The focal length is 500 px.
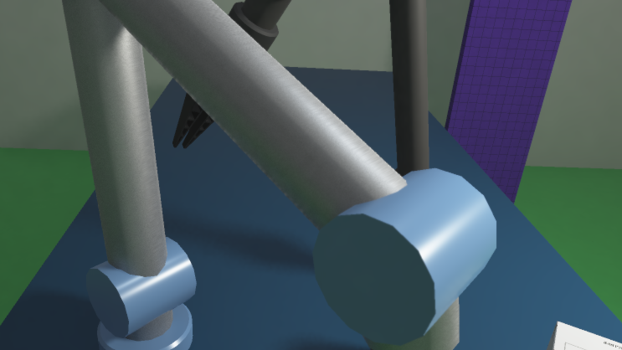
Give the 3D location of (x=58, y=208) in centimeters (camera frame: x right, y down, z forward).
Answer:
(-134.3, 17.5, 260.6)

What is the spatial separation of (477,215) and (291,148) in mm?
141

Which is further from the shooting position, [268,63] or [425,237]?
[268,63]

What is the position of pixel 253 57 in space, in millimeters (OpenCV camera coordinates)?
(-46, -93, 398)

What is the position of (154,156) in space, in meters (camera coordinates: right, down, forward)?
(-0.185, -0.022, 0.586)

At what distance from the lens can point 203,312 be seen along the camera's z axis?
2.464 feet

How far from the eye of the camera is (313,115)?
37.7 cm

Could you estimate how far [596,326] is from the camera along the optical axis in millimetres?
799

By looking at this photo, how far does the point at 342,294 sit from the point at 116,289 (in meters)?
0.340

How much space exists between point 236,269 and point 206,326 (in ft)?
0.480

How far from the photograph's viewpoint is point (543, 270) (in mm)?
930

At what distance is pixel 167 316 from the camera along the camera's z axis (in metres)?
0.656

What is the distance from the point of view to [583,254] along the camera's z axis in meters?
2.596

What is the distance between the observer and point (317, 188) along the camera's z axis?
36.1cm

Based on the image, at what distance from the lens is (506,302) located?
0.834m

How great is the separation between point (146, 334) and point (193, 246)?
28.0 centimetres

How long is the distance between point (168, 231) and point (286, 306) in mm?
305

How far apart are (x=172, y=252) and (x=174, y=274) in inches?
1.17

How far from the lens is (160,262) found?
0.618 metres
